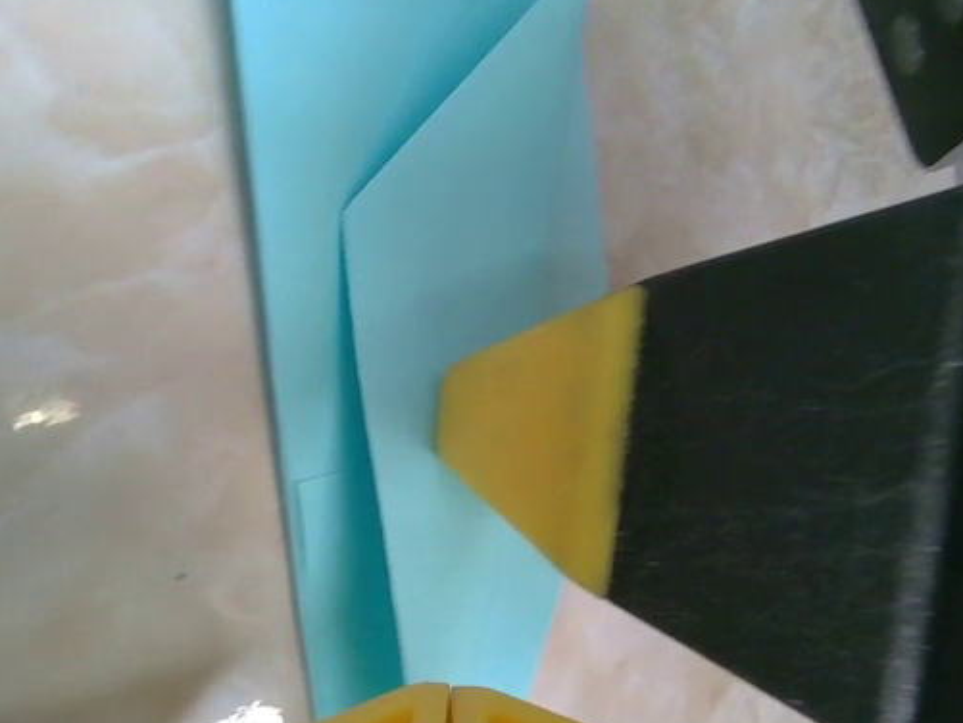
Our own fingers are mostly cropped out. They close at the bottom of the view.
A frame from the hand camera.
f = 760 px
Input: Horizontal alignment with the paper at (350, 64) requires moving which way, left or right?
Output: Left.
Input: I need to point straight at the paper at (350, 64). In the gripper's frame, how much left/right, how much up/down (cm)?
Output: 1.6 centimetres to the left, 7.4 centimetres up.
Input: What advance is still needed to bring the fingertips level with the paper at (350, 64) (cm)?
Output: Around 6.2 centimetres.
